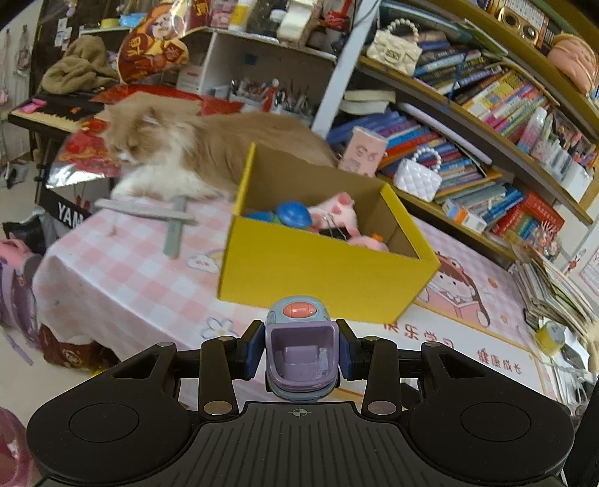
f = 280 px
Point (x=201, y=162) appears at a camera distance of 428 millimeters.
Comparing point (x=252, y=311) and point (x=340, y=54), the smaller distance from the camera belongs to point (x=252, y=311).
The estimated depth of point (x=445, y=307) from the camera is 444 millimeters.
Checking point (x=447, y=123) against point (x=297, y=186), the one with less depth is point (x=297, y=186).
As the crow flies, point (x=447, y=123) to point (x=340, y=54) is 364 millimeters.
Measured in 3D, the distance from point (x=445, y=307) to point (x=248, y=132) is 485 millimeters.
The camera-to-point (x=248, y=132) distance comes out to 487 millimeters.
